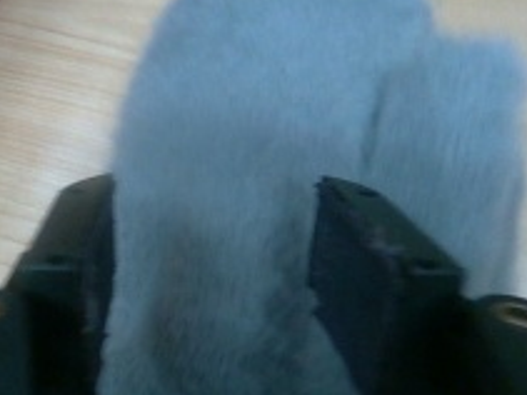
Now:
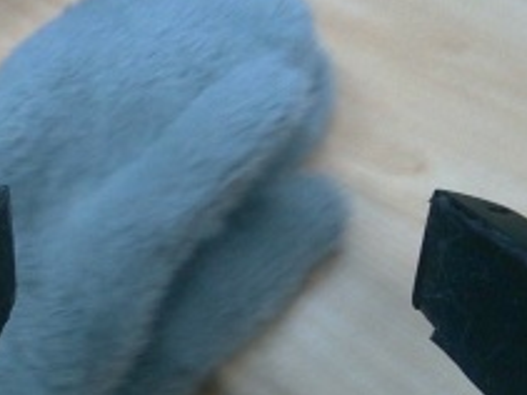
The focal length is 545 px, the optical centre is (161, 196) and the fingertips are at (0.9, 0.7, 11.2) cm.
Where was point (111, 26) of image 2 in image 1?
[240, 57]
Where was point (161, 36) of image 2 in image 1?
[302, 50]
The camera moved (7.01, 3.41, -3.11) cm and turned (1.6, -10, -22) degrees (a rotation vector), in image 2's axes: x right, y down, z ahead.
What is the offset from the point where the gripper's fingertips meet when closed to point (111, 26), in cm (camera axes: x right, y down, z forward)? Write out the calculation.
In image 1: (240, 57)
Lens distortion: small
Without the rotation = (240, 57) rotated by (-1.6, 10, 22) degrees = (384, 126)
Parallax in x = 384 - 111 = 273 px
Pixels from centre = 384 - 161 = 223 px
Depth = (focal length · move right - pixels from centre · move ahead) / parallax = (545 · 7.01 - 223 · (-3.11)) / 273 = (3820.45 - (-693.53)) / 273 = 4513.98 / 273 = 16.5 cm
Right of the camera = (x - centre x) · depth / focal length = (111 - 161) · 16.5 / 545 = -1.5 cm
Down from the camera = (y - centre y) · depth / focal length = (26 - 196) · 16.5 / 545 = -5.1 cm
From the fingertips = (right, down, depth) - fingertips = (-1.5, -5.1, 16.5) - (0.9, 0.7, 11.2) = (-2.4, -5.8, 5.3) cm
Between the fingers? no
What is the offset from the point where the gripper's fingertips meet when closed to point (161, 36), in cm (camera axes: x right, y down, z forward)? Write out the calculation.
In image 1: (302, 50)
Lens distortion: small
Without the rotation = (302, 50) rotated by (-1.6, 10, 22) degrees = (452, 142)
Parallax in x = 452 - 161 = 291 px
Pixels from centre = 452 - 161 = 291 px
Depth = (focal length · move right - pixels from centre · move ahead) / parallax = (545 · 7.01 - 291 · (-3.11)) / 291 = (3820.45 - (-905.01)) / 291 = 4725.46 / 291 = 16.2 cm
Right of the camera = (x - centre x) · depth / focal length = (161 - 161) · 16.2 / 545 = 0.0 cm
Down from the camera = (y - centre y) · depth / focal length = (36 - 196) · 16.2 / 545 = -4.8 cm
From the fingertips = (right, down, depth) - fingertips = (0.0, -4.8, 16.2) - (0.9, 0.7, 11.2) = (-0.9, -5.5, 5.0) cm
Between the fingers? no
